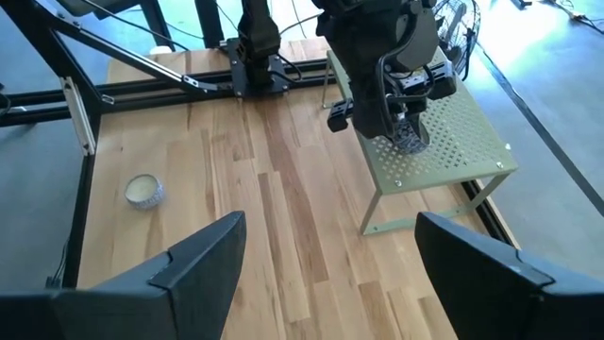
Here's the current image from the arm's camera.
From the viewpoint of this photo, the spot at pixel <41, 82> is 71.6 in away.
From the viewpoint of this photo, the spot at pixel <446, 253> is 3.5 in away.
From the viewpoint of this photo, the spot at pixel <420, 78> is 15.4 in away.
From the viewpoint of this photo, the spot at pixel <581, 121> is 77.6 in away.
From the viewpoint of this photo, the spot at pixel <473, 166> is 18.6 in away.
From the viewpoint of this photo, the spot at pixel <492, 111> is 78.6 in away.
